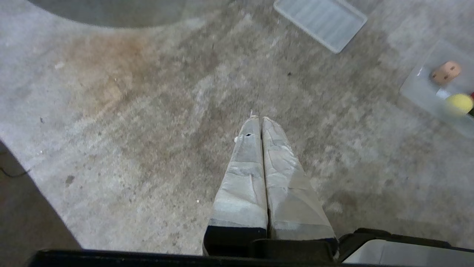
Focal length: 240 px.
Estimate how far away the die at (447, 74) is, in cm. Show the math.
Real size ≈ 5.3 cm
Opposite edges: (441, 65), (452, 80)
Size in the image = sqrt((452 - 441)^2 + (80 - 65)^2) = 19 px
Depth = focal length * real size / size in the image = 240 * 5.3 / 19 = 66.9 cm
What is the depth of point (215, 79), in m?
0.71
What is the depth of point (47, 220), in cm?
59.5
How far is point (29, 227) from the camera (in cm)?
58.9
